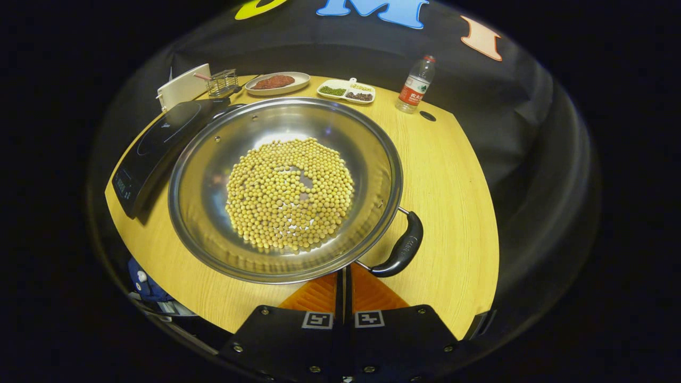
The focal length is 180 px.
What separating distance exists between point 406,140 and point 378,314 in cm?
34.3

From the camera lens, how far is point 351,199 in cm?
19.7

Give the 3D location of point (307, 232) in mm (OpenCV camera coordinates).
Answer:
(-36, 45, 175)

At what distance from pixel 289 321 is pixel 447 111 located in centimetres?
72.8

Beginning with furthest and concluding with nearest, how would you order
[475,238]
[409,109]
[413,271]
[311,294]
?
[409,109]
[475,238]
[413,271]
[311,294]

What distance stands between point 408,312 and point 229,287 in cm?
18.8

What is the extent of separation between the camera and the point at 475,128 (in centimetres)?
46.8

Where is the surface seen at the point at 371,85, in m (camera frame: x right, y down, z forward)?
(0.103, -0.438, 0.481)

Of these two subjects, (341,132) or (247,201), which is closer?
(247,201)

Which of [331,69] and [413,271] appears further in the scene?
[331,69]

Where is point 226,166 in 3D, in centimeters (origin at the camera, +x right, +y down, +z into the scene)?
(-15.8, -4.5, 19.4)

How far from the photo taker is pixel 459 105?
429mm

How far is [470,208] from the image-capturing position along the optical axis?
0.247 m

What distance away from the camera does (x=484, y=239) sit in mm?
216

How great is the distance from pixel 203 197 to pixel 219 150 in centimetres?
7.8

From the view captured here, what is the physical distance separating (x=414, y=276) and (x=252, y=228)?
0.661ft

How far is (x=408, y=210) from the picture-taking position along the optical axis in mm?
228

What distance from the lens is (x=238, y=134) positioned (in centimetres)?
20.0

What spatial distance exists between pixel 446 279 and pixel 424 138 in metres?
0.328

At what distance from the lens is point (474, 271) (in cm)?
18.2

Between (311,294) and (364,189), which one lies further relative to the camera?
(364,189)

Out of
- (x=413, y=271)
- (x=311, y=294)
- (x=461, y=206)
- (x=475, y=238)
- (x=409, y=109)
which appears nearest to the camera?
(x=311, y=294)

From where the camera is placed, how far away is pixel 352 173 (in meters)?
0.211
